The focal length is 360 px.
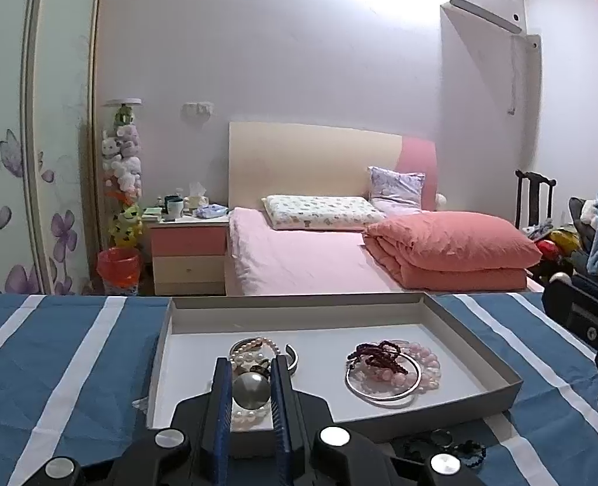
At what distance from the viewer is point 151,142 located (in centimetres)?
207.1

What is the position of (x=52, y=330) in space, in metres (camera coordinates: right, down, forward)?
(-0.285, 0.097, 0.339)

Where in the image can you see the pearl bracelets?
(250, 360)

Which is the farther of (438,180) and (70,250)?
(438,180)

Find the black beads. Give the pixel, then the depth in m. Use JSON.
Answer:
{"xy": [445, 445], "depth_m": 0.240}

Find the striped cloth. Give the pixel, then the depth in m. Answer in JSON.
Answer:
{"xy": [19, 384], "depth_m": 0.242}

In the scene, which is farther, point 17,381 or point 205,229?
point 205,229

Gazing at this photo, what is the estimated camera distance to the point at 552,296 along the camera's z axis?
136 mm

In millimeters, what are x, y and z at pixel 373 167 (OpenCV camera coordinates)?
(500, -504, 2333)

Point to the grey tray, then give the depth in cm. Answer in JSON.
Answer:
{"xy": [475, 349], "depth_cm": 34.9}

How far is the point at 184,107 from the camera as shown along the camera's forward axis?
207.0 cm

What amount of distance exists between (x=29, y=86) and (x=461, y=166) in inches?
111.05

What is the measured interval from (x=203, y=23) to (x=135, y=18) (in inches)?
17.70

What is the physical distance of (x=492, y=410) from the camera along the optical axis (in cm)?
27.2

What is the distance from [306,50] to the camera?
214.3 cm

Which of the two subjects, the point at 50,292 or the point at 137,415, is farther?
the point at 50,292

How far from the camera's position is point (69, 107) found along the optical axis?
5.082 ft

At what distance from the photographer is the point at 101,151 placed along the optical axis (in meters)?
1.931

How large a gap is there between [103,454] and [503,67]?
11.344 ft

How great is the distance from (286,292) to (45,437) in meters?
1.041

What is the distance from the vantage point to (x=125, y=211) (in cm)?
195.7

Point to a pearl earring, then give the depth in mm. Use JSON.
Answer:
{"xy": [251, 389], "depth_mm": 112}
